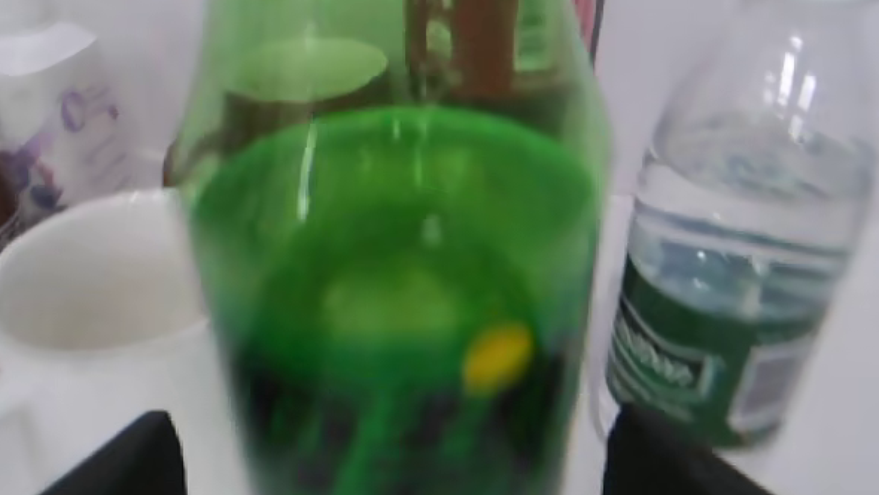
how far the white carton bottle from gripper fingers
Approximately 33.8cm.

